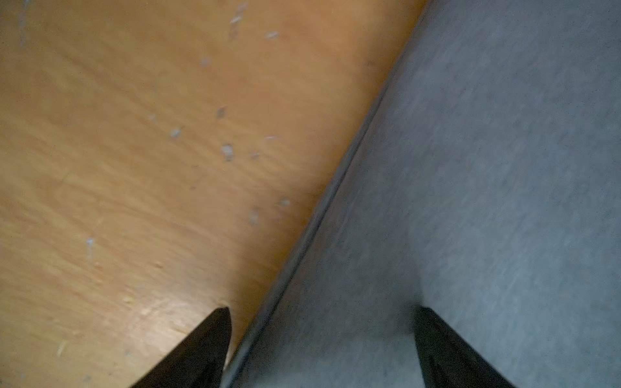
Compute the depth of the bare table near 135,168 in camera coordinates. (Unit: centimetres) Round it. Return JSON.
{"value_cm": 10}
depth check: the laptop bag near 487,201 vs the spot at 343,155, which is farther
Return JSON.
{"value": "spot at 343,155"}
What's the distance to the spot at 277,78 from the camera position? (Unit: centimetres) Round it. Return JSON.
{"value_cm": 11}
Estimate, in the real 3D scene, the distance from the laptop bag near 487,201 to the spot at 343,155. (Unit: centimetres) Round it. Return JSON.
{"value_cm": 7}
